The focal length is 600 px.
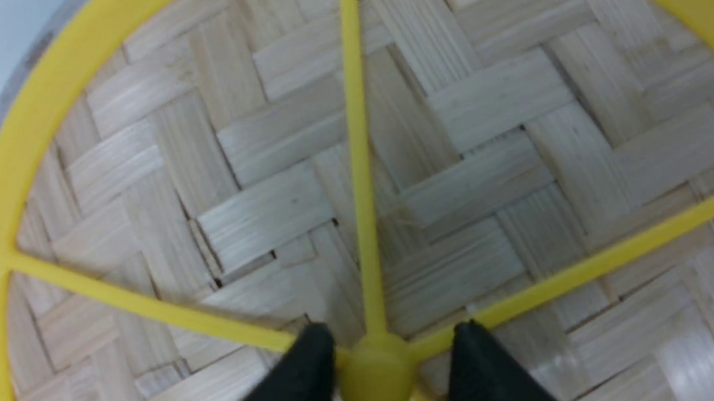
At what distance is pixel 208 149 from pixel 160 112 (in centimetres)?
1.3

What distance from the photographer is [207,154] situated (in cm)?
12.0

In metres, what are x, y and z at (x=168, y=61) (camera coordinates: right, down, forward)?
(-0.038, -0.028, 0.124)

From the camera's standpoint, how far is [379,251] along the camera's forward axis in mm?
113

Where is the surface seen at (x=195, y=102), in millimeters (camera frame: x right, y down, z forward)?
(-32, -20, 121)

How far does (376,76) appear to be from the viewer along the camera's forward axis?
0.118 m

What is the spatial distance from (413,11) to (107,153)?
2.65 inches

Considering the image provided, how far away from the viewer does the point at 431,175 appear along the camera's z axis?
0.115 metres

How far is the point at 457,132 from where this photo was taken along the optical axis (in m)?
0.115

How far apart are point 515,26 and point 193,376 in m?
0.094

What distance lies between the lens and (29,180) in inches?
5.08

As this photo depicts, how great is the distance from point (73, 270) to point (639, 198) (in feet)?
0.376

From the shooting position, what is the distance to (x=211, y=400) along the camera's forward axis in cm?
12.0

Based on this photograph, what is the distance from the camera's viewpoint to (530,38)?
11.5cm

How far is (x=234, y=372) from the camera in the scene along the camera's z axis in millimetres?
117

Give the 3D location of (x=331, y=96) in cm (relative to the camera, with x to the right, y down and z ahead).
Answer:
(-0.5, -2.0, 11.8)

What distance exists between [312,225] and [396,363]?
3.0 centimetres
